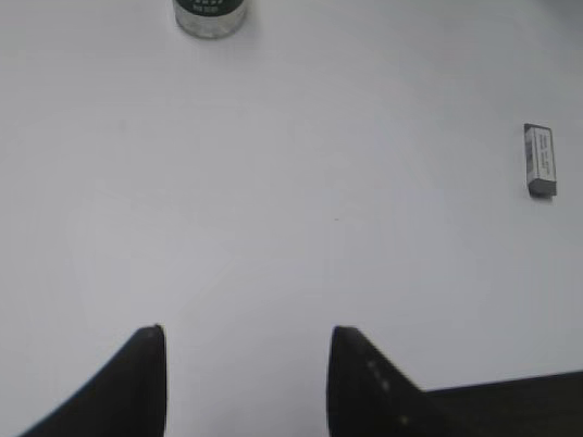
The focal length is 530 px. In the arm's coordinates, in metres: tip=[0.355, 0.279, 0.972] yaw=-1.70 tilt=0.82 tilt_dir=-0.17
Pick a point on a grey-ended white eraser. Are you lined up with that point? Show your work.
Grey-ended white eraser: pixel (537, 137)
Going straight down, the gripper lands at: (222, 436)
Error right in the picture ≈ 0.224 m
Error up in the picture ≈ 0.205 m
Picture right, in the arm's axes = (cos(yaw), sin(yaw)) = (cos(-1.70), sin(-1.70)) = (-0.129, -0.992)
Picture up, in the arm's axes = (-sin(yaw), cos(yaw)) = (0.992, -0.129)
Move = error right × picture right + error up × picture up = 0.224 × (-0.129, -0.992) + 0.205 × (0.992, -0.129) = (0.174, -0.249) m
Goal = tip + move = (0.355, 0.279) + (0.174, -0.249) = (0.529, 0.030) m
Length of the move = √(0.174² + (-0.249)²) = 0.304 m
Lined up (within 0.02 m)? 0.304 ≥ 0.02, so no
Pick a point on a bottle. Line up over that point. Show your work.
Bottle: pixel (209, 7)
Going straight down, the gripper lands at: (222, 436)
Error right in the picture ≈ -0.016 m
Error up in the picture ≈ 0.297 m
Picture right, in the arm's axes = (cos(yaw), sin(yaw)) = (cos(-1.70), sin(-1.70)) = (-0.129, -0.992)
Picture up, in the arm's axes = (-sin(yaw), cos(yaw)) = (0.992, -0.129)
Move = error right × picture right + error up × picture up = -0.016 × (-0.129, -0.992) + 0.297 × (0.992, -0.129) = (0.297, -0.022) m
Goal = tip + move = (0.355, 0.279) + (0.297, -0.022) = (0.652, 0.257) m
Length of the move = √(0.297² + (-0.022)²) = 0.298 m
Lined up before moving (within 0.02 m)? 0.298 ≥ 0.02, so no
